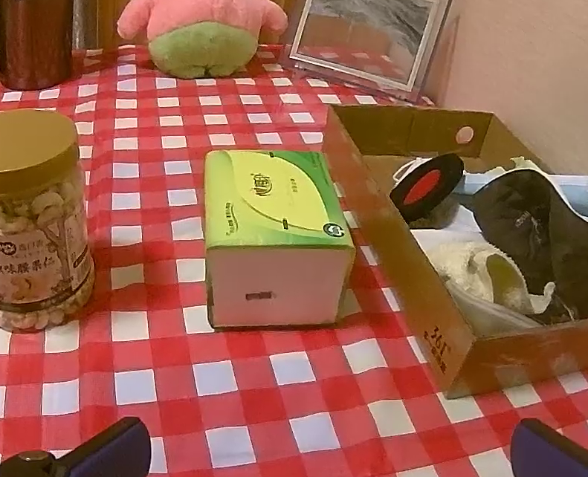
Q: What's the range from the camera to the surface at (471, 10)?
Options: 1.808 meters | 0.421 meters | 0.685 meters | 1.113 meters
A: 0.685 meters
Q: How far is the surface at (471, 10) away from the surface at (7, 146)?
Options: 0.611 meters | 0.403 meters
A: 0.611 meters
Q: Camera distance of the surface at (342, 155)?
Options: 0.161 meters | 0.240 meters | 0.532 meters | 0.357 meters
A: 0.532 meters
